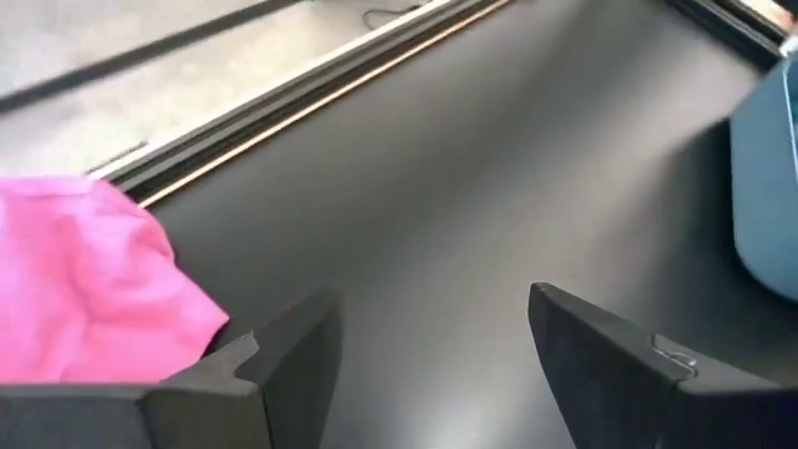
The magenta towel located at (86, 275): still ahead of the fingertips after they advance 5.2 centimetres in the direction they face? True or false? True.
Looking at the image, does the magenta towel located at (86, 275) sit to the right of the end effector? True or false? False.
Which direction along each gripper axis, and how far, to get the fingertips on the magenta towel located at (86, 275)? Left by 18.2 centimetres, down by 4.2 centimetres, forward by 9.8 centimetres.
